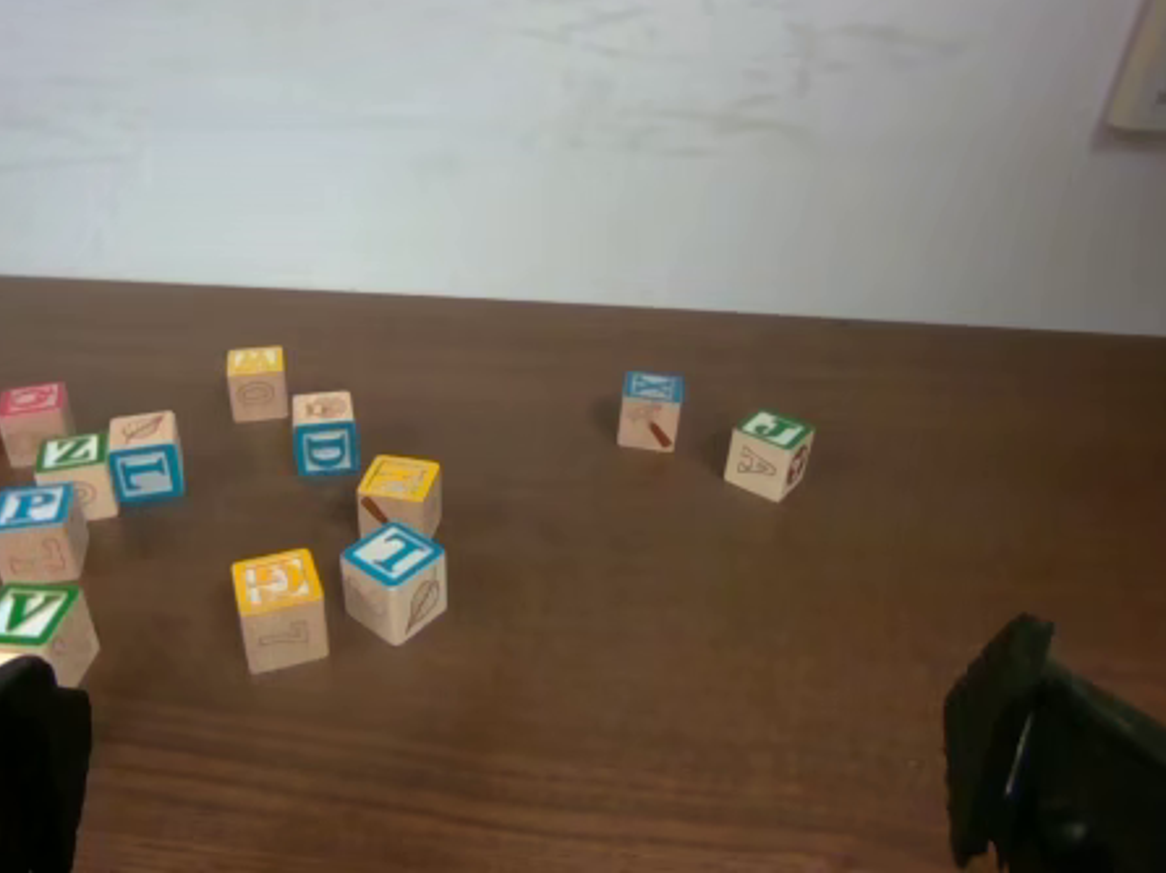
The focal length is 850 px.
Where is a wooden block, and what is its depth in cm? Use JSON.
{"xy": [273, 581], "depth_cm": 32.1}
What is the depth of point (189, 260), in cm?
64.5
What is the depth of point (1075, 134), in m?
0.54
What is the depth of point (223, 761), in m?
0.29
